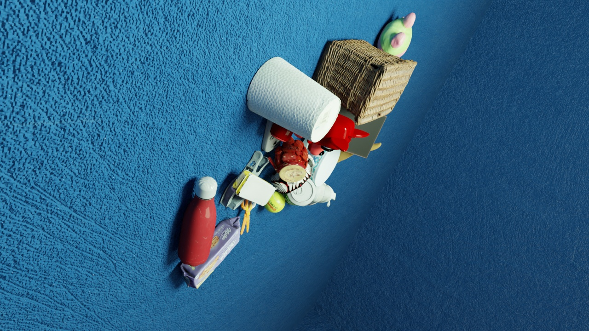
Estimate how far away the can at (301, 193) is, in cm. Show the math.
Edges: (290, 203), (316, 186)
Real span parallel to the image plane ≈ 9.6 cm
Span in pixels = √((316 − 290)² + (203 − 186)²) = 31 px
Focal length ≈ 420 px
Depth = focal length × real span / span in pixels = 420 × 9.6 / 31 = 130.1 cm
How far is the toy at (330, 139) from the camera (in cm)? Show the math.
Edges: (274, 123), (363, 137)
Real span parallel to the image plane ≈ 21.4 cm
Span in pixels = √((363 − 274)² + (137 − 123)²) = 90 px
Depth = focal length × real span / span in pixels = 420 × 21.4 / 90 = 99.9 cm
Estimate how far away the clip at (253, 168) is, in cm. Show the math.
Edges: (262, 154), (225, 206)
Real span parallel to the image plane ≈ 16.8 cm
Span in pixels = √((262 − 225)² + (206 − 154)²) = 64 px
Depth = focal length × real span / span in pixels = 420 × 16.8 / 64 = 110.2 cm
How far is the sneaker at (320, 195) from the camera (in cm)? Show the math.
Edges: (307, 204), (335, 193)
Real span parallel to the image plane ≈ 10.4 cm
Span in pixels = √((335 − 307)² + (204 − 193)²) = 30 px
Depth = focal length × real span / span in pixels = 420 × 10.4 / 30 = 145.6 cm
